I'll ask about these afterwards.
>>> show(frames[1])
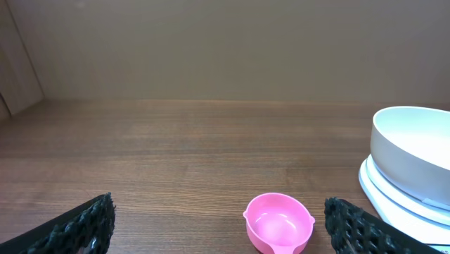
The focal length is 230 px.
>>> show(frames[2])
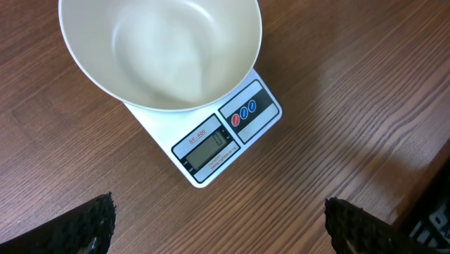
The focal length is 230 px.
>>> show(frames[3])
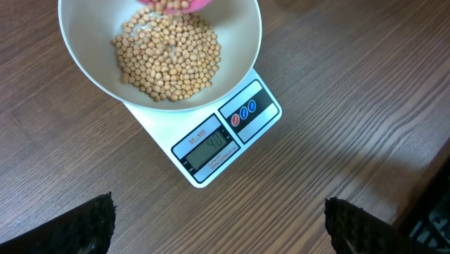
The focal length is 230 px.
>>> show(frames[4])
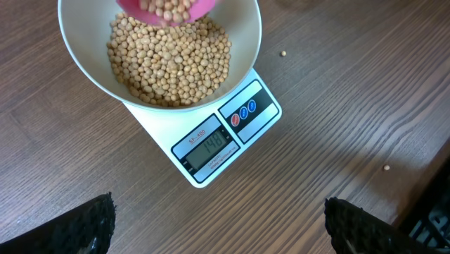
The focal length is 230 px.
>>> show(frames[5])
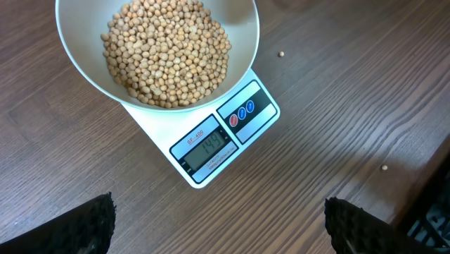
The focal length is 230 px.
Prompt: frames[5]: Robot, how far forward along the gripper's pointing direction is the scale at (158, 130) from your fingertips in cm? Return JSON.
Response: {"estimate_cm": 15.8}

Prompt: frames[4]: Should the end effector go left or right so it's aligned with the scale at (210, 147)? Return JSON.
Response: {"estimate": "left"}

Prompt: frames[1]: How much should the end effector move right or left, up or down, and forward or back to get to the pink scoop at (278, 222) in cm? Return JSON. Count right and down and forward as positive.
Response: {"right_cm": 6.5, "down_cm": 15.2, "forward_cm": 12.6}

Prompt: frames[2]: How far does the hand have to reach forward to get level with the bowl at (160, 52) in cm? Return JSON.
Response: {"estimate_cm": 19.2}

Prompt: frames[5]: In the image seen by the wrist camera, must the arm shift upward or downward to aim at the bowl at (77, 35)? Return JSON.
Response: {"estimate": "up"}

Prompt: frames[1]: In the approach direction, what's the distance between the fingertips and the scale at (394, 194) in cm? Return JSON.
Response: {"estimate_cm": 14.5}

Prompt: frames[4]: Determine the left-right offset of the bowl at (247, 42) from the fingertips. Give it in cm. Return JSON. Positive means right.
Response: {"right_cm": 2.2}

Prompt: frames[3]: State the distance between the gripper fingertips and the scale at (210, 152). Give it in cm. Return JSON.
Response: {"estimate_cm": 17.9}

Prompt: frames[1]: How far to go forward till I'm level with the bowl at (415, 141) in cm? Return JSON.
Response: {"estimate_cm": 22.5}

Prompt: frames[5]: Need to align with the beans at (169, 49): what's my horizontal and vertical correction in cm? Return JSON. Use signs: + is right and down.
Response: {"right_cm": -5.8, "down_cm": -4.1}

